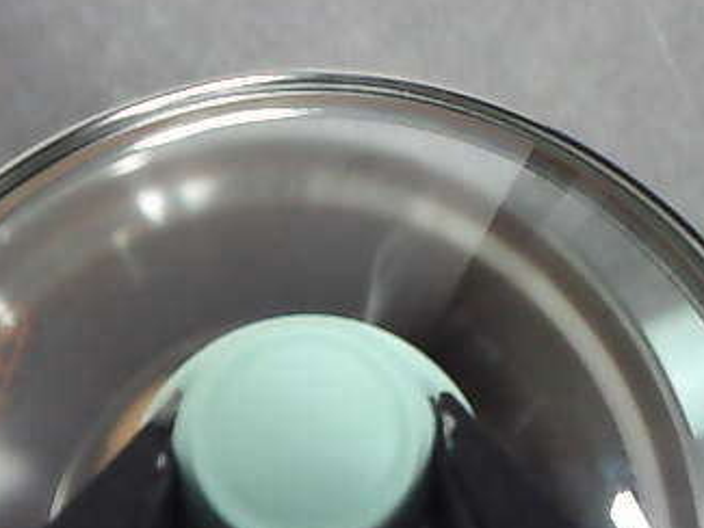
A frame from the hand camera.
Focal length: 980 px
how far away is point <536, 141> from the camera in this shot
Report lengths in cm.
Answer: 18.4 centimeters
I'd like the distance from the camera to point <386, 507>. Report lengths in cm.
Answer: 10.6 centimeters
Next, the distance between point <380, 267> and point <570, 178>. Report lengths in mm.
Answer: 38 millimeters
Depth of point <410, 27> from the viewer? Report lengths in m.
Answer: 0.411 meters
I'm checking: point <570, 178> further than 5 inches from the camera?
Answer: yes
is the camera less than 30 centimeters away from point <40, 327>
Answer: yes
